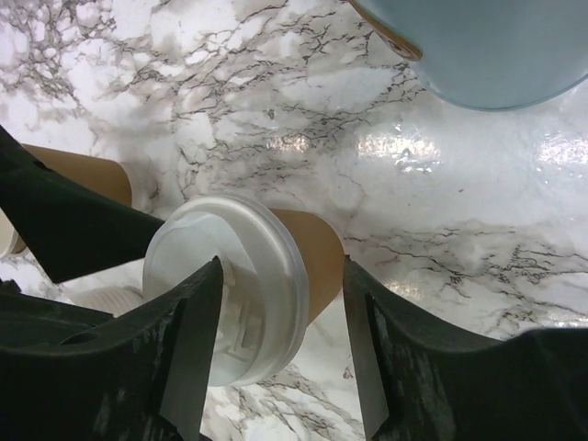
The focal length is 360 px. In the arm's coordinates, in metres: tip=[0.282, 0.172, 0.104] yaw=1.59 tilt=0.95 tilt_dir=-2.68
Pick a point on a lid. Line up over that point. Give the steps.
Lid: pixel (264, 311)
Spot straight below the gripper: (281, 270)
Error right in the image: about -0.001 m
Error up in the image: about -0.015 m
Image right, in the arm's axes = (cos(yaw), sin(yaw)) = (cos(1.59), sin(1.59)) = (-0.019, 1.000)
Image up, in the arm's axes = (-sin(yaw), cos(yaw)) = (-1.000, -0.019)
Move = error right * image right + error up * image up = -0.001 * (-0.019, 1.000) + (-0.015) * (-1.000, -0.019) = (0.015, -0.001) m
Goal = tip + move = (0.282, 0.172) + (0.015, -0.001) = (0.297, 0.171) m
Distance to move = sqrt(0.015^2 + (-0.001)^2) = 0.015 m
Lined up before the move (within 0.02 m)? 0.015 < 0.02, so yes
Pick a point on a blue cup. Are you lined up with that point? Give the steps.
Blue cup: pixel (484, 54)
Spot straight below the gripper: (281, 270)
Error right in the image: about 0.073 m
Error up in the image: about 0.074 m
Image right, in the arm's axes = (cos(yaw), sin(yaw)) = (cos(1.59), sin(1.59)) = (-0.019, 1.000)
Image up, in the arm's axes = (-sin(yaw), cos(yaw)) = (-1.000, -0.019)
Move = error right * image right + error up * image up = 0.073 * (-0.019, 1.000) + 0.074 * (-1.000, -0.019) = (-0.075, 0.072) m
Goal = tip + move = (0.282, 0.172) + (-0.075, 0.072) = (0.207, 0.244) m
Distance to move = sqrt((-0.075)^2 + 0.072^2) = 0.104 m
Lined up (within 0.02 m)? 0.104 >= 0.02, so no
